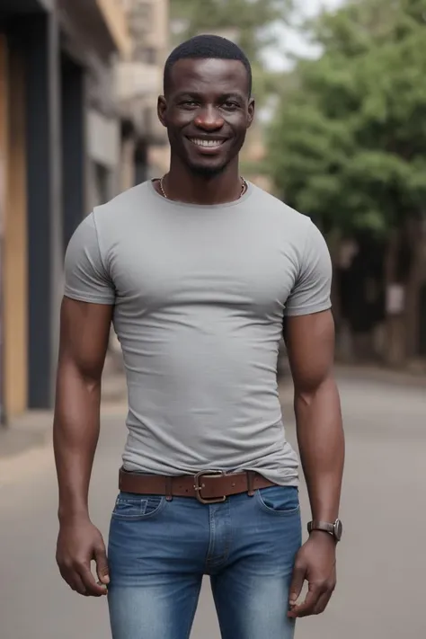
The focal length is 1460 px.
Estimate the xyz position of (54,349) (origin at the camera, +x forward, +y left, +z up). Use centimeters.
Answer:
(1691, 184, -34)

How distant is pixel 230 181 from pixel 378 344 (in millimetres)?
38088

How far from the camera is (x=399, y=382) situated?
94.0 feet

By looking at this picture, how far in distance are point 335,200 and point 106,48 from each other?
11.5 m

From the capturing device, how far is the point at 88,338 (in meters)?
3.09

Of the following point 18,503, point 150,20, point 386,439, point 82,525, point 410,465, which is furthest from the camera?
point 150,20

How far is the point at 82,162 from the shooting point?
21.3 m

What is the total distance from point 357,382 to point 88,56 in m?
9.24

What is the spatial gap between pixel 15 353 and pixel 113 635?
13.8 m

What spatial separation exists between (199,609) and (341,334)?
35.1 meters

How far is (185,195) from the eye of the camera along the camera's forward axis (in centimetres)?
311

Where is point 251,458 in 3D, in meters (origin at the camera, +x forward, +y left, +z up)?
(3.04, -0.08, -0.29)

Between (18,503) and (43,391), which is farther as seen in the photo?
(43,391)

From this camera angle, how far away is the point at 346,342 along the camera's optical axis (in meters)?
40.5

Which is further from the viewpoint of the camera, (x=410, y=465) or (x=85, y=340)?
(x=410, y=465)

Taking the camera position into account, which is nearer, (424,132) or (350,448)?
(350,448)

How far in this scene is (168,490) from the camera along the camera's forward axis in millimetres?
3014

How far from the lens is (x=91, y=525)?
3.02 m

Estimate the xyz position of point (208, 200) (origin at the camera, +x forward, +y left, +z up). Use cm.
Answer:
(311, 1, 25)

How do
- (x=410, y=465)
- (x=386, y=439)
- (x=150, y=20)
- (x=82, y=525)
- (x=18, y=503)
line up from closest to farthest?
1. (x=82, y=525)
2. (x=18, y=503)
3. (x=410, y=465)
4. (x=386, y=439)
5. (x=150, y=20)

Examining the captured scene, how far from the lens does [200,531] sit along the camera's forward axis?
301 centimetres

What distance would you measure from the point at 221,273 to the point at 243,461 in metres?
0.39

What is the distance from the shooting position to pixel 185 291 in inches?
119
